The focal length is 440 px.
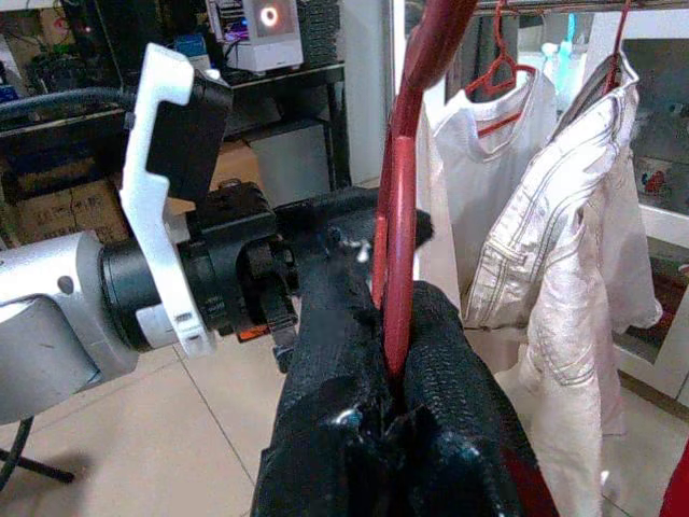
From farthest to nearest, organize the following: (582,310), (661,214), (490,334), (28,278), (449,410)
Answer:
(661,214), (490,334), (582,310), (28,278), (449,410)

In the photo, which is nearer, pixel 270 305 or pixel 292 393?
pixel 292 393

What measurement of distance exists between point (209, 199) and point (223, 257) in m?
0.031

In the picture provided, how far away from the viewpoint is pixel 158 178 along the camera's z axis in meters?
0.134

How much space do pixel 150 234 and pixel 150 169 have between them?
0.023 m

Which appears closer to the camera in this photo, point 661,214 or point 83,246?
point 83,246

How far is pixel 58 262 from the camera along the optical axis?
152 millimetres

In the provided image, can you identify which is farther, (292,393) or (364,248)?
(364,248)

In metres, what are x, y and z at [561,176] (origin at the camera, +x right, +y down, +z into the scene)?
(0.211, -0.076, 0.417)

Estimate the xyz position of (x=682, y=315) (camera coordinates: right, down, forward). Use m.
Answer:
(0.660, 0.115, 0.843)

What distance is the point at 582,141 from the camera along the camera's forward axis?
16.08 inches

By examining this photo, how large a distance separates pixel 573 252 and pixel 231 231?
1.228 feet

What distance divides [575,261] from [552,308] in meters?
0.053

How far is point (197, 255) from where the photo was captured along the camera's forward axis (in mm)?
157

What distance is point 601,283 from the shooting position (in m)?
0.436

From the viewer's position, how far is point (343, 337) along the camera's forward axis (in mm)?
67

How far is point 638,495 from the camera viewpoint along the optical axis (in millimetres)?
835

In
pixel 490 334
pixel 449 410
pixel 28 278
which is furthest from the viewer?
pixel 490 334

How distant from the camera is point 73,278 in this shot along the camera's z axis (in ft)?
0.493

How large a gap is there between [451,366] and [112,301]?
14.0 centimetres

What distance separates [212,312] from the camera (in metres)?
0.163

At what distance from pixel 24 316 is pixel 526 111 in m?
0.598

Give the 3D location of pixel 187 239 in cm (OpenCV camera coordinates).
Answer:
(-5.8, -0.6, 16.4)
